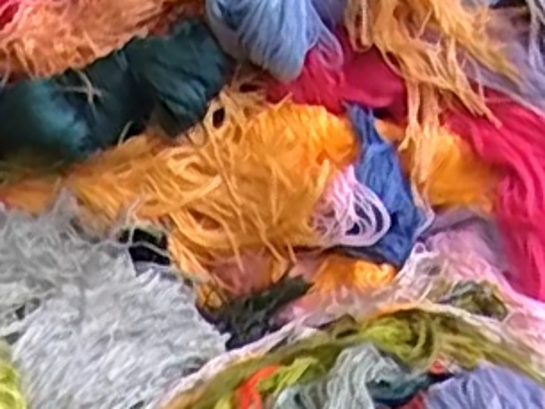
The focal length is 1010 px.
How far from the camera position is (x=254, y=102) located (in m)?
0.76

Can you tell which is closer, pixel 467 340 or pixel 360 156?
pixel 467 340

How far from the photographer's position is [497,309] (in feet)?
2.15

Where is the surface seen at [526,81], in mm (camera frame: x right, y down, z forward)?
(184, -90, 724)

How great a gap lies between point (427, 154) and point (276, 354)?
20.7 centimetres

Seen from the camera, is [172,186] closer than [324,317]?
No

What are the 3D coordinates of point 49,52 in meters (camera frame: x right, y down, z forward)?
(-0.160, -0.109, 0.739)

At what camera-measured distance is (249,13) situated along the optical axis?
70.4 cm

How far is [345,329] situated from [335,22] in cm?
24.1

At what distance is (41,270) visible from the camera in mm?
625

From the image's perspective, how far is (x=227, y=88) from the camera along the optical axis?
0.75 m

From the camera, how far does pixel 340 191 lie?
0.69 metres

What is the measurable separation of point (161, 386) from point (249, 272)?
13.9 centimetres

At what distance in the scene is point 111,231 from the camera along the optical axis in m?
0.70

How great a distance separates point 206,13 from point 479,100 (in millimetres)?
208

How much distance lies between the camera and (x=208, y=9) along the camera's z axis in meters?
0.73

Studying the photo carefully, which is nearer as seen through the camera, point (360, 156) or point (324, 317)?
point (324, 317)

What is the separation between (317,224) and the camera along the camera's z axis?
0.70m

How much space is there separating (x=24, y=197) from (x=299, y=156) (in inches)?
7.71

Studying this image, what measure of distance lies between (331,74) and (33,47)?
0.22 m

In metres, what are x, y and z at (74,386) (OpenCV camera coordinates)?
(-0.112, 0.103, 0.579)
